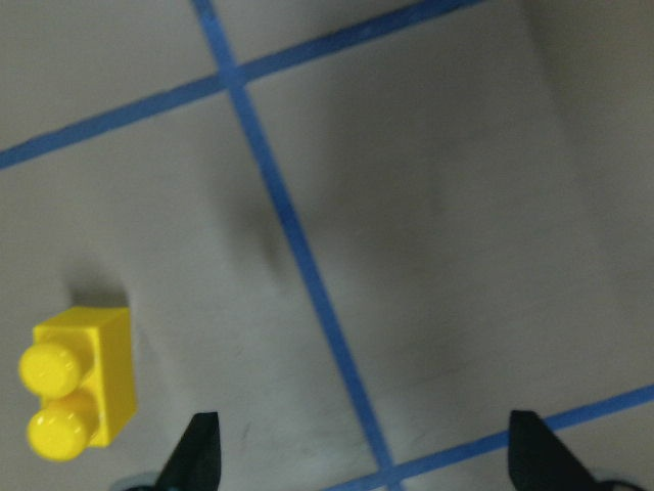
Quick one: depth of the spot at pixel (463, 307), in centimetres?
26.7 centimetres.

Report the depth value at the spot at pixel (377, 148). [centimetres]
25.4 centimetres.

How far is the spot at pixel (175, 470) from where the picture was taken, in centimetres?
11.3 centimetres.

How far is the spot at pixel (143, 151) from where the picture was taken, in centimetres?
25.4 centimetres.

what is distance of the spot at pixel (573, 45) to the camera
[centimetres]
24.7 centimetres.

